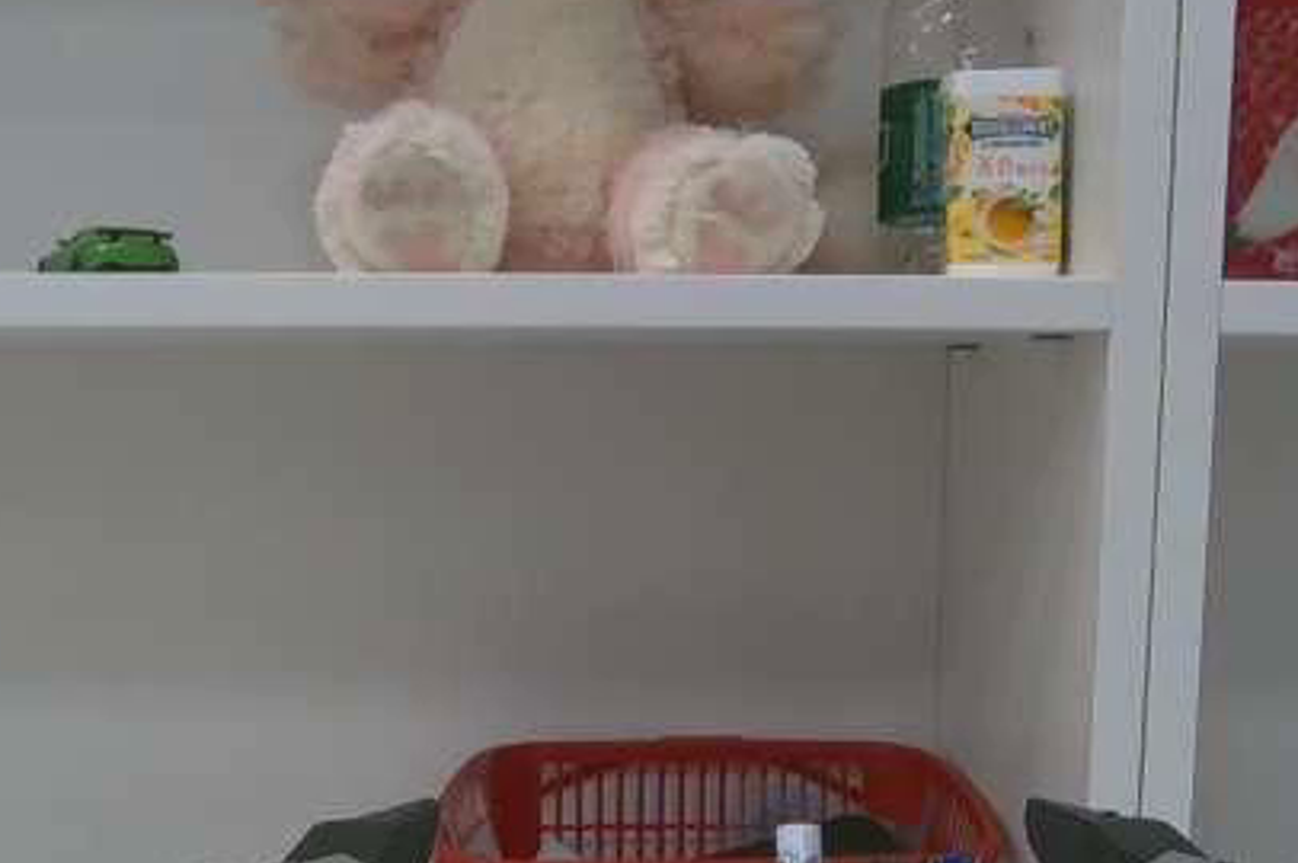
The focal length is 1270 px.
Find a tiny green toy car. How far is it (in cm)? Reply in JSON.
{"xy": [107, 247], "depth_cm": 48.8}
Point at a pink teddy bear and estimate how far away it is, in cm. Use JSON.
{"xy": [570, 52], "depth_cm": 53.0}
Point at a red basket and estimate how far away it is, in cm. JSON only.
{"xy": [561, 835], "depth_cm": 68.2}
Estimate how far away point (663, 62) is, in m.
0.555
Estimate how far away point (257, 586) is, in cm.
68.2
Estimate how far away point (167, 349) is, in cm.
66.5
